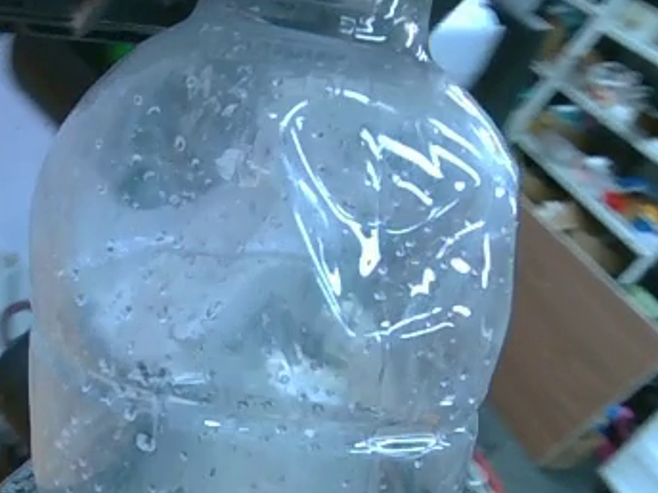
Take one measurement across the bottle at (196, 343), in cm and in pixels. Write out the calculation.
Physical span ≈ 5.2 cm
Edge pixels: (31, 343), (500, 343)
Span in pixels = 500 - 31 = 469 px
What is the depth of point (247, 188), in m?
0.08
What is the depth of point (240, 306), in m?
0.08
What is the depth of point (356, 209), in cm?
8.0
